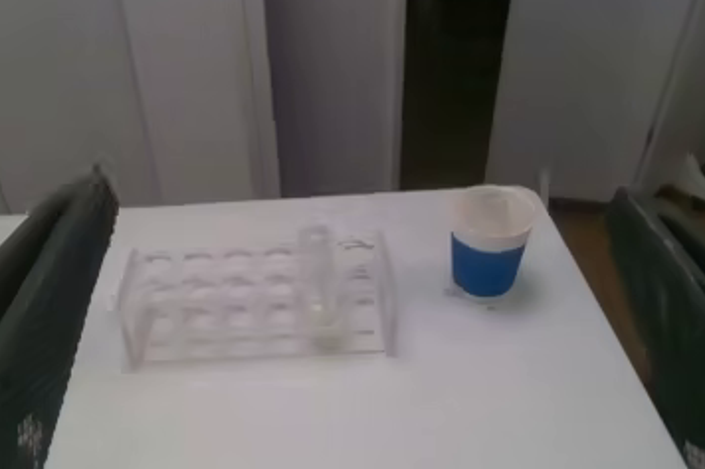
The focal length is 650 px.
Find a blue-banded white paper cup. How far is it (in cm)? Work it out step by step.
Position in the image: (498, 210)
Endpoints: (491, 296), (499, 186)
Size in pixels = √((499 - 491)² + (296 - 186)²) = 110 px
Physical size ≈ 10.4 cm
Depth = focal length · physical size / size in pixels = 650 · 10.4 / 110 = 61.5 cm
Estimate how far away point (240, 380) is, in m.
0.557
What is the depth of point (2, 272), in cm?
9.4
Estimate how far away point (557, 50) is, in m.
1.567
